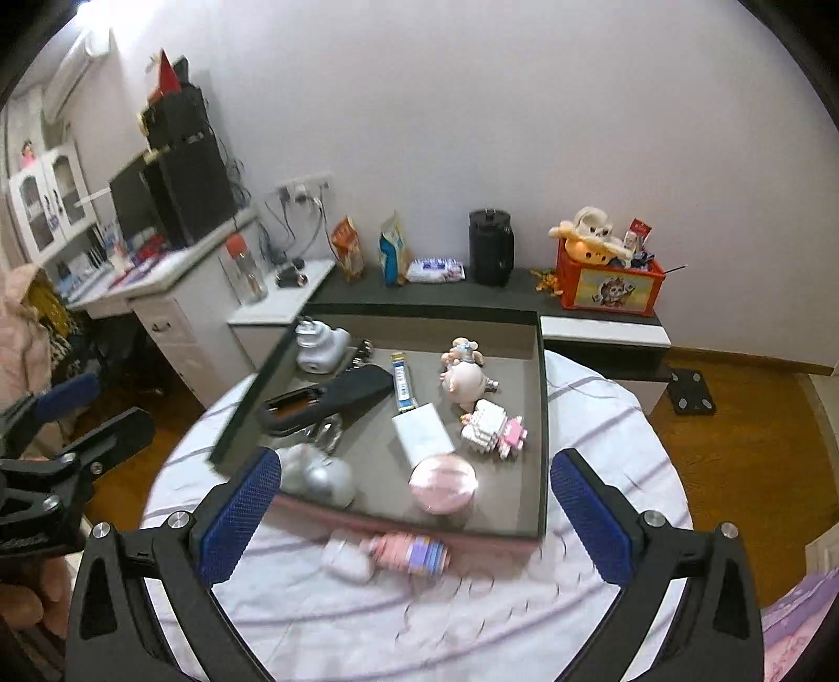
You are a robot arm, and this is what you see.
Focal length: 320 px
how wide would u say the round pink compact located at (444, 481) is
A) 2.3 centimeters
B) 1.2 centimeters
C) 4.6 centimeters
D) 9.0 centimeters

C) 4.6 centimeters

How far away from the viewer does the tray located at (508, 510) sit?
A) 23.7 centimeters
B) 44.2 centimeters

A) 23.7 centimeters

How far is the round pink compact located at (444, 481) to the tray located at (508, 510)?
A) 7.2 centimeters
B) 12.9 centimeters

A) 7.2 centimeters

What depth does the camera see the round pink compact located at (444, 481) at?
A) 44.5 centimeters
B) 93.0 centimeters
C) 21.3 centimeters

C) 21.3 centimeters

